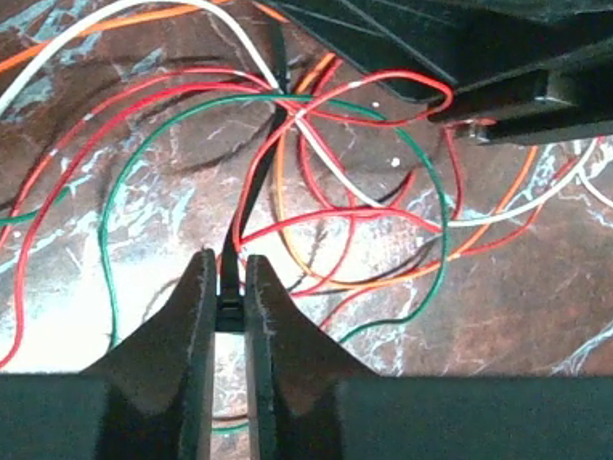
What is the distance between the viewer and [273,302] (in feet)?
0.36

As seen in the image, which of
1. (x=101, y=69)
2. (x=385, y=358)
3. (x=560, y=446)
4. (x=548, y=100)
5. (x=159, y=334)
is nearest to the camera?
(x=560, y=446)

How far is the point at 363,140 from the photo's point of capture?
234 mm

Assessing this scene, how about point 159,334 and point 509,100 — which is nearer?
point 159,334

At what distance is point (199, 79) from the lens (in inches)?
7.78

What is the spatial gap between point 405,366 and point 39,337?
151 mm

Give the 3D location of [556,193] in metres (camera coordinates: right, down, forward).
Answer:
(0.109, -0.017, 0.290)

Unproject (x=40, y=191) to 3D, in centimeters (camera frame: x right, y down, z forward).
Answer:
(-8.1, -1.2, 18.3)

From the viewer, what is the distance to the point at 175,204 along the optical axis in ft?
0.68

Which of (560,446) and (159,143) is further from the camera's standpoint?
(159,143)

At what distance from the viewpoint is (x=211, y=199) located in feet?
0.69

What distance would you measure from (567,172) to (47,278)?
0.731ft

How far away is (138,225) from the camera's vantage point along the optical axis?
0.20m

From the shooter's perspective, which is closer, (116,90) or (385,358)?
(116,90)

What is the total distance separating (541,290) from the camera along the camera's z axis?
0.992 ft

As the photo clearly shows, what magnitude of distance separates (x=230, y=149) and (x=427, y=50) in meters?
0.08

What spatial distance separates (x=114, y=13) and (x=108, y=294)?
90mm

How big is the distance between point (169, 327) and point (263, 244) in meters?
0.13

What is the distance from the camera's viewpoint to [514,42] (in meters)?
0.14

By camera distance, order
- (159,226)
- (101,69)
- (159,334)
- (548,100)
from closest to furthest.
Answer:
1. (159,334)
2. (548,100)
3. (101,69)
4. (159,226)

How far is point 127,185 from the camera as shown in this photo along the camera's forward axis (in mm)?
196

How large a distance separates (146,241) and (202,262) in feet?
0.25

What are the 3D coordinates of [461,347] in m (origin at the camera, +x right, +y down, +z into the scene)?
(0.067, 0.051, 0.288)
